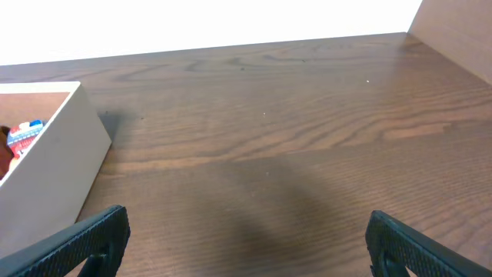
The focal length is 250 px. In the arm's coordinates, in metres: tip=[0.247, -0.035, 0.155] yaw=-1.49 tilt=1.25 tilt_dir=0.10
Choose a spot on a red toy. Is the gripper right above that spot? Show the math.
Red toy: pixel (22, 138)
Where the gripper would land: below the image
Offset right in the image ≈ -0.244 m
Offset up in the image ≈ 0.146 m
Image right, in the arm's axes = (cos(yaw), sin(yaw)) = (cos(-1.49), sin(-1.49)) = (0.081, -0.997)
Image up, in the arm's axes = (-sin(yaw), cos(yaw)) = (0.997, 0.081)
Move = offset right × image right + offset up × image up = -0.244 × (0.081, -0.997) + 0.146 × (0.997, 0.081) = (0.126, 0.255) m
Target = tip + move = (0.247, -0.035) + (0.126, 0.255) = (0.373, 0.220) m
Distance to move = √(0.126² + 0.255²) = 0.284 m
Lined up (within 0.02 m)? 0.284 ≥ 0.02, so no
